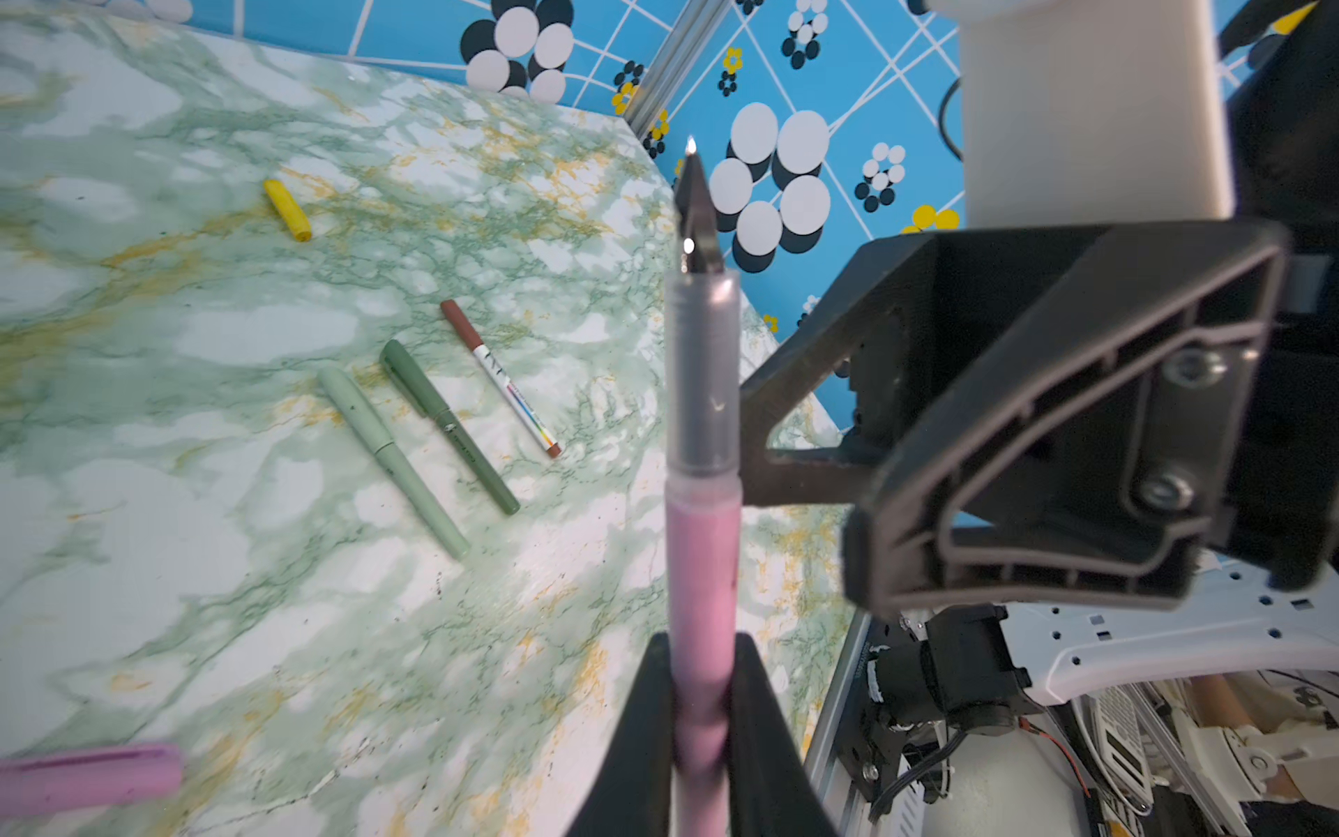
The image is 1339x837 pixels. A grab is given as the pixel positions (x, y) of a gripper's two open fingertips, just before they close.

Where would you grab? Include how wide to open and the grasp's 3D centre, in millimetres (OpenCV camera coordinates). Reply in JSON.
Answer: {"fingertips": [[429, 445], [474, 417]], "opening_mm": 37, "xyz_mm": [-171, 28, 324]}

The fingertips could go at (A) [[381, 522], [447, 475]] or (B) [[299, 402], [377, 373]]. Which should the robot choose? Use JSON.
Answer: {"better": "A", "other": "off_balance"}

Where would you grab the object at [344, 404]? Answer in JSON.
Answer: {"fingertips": [[366, 482], [418, 453]]}

